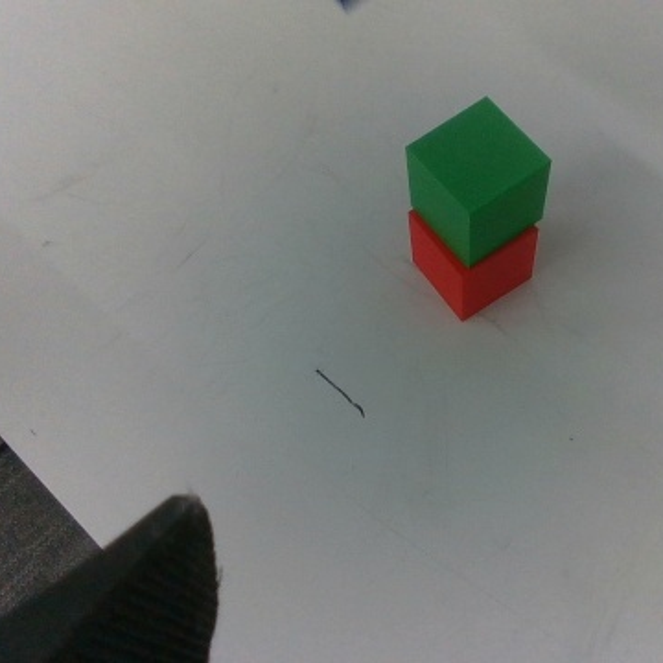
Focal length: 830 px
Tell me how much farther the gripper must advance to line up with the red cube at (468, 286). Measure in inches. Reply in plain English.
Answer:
Looking down the gripper's axis, the fingertips are behind the red cube at (468, 286) by 12.4 in.
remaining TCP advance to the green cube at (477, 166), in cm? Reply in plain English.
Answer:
The approach depth from the fingertips to the green cube at (477, 166) is about 28.7 cm.
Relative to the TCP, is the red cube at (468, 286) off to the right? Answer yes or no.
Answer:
yes
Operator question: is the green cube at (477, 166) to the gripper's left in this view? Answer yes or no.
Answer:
no
